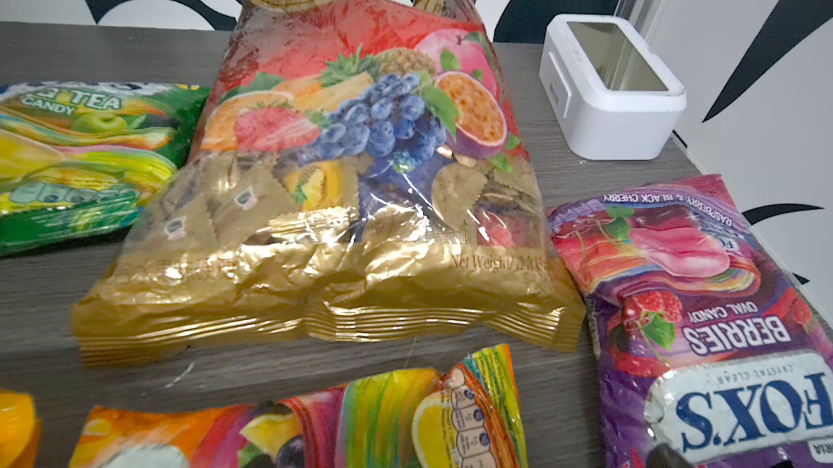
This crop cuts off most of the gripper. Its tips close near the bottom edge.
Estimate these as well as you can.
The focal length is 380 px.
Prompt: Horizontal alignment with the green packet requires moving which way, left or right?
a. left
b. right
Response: a

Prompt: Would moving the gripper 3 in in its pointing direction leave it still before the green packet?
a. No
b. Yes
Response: b

